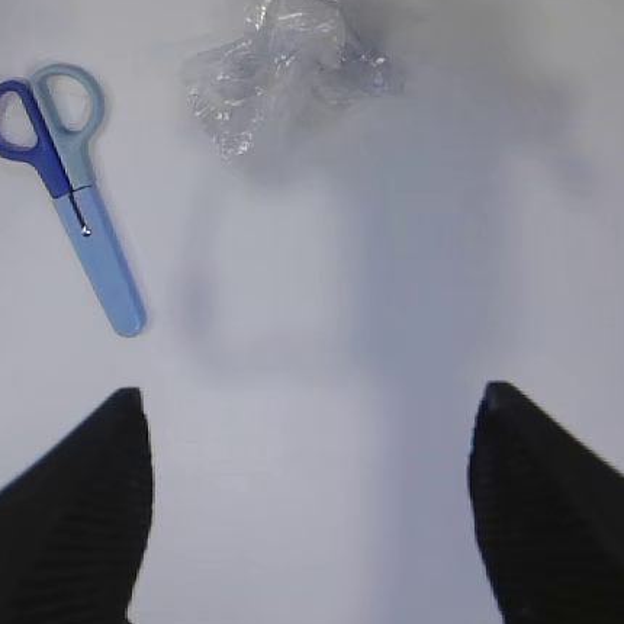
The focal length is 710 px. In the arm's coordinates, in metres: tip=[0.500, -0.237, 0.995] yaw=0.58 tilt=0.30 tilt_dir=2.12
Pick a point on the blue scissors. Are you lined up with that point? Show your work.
Blue scissors: at (60, 156)
Going straight down, the gripper lands at: (297, 255)
Error right in the picture ≈ -0.104 m
Error up in the picture ≈ 0.045 m
Picture right, in the arm's axes = (cos(yaw), sin(yaw)) = (cos(0.58), sin(0.58)) = (0.836, 0.548)
Picture up, in the arm's axes = (-sin(yaw), cos(yaw)) = (-0.548, 0.836)
Move = error right · picture right + error up · picture up = -0.104 · (0.836, 0.548) + 0.045 · (-0.548, 0.836) = (-0.112, -0.019) m
Target = tip + move = (0.500, -0.237) + (-0.112, -0.019) = (0.388, -0.256) m
Distance to move = √((-0.112)² + (-0.019)²) = 0.114 m
Lined up (within 0.02 m)? 0.114 ≥ 0.02, so no
